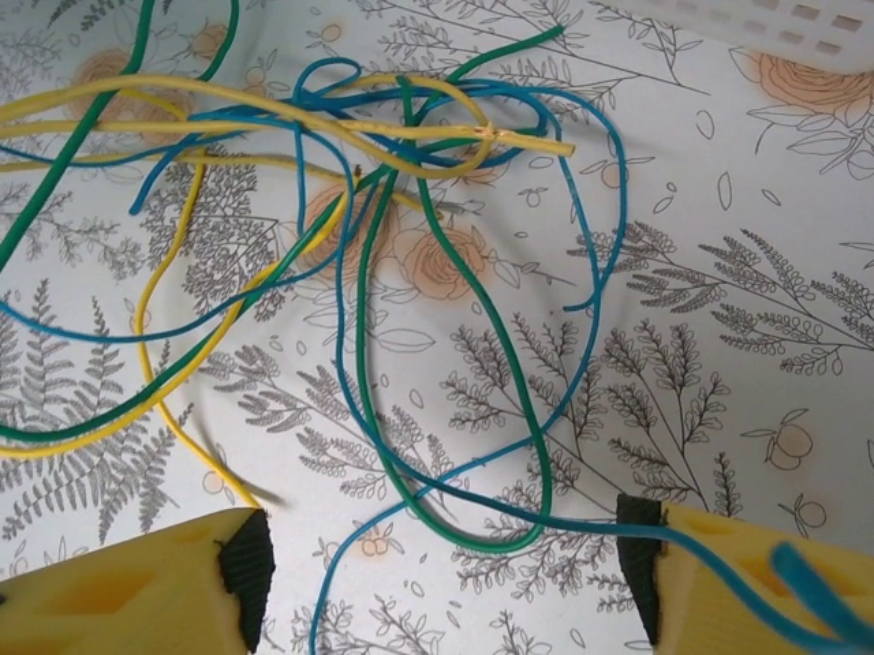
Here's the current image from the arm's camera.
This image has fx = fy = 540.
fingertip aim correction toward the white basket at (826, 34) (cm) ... right: 11 and up: 8
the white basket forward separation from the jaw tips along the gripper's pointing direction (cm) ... 10
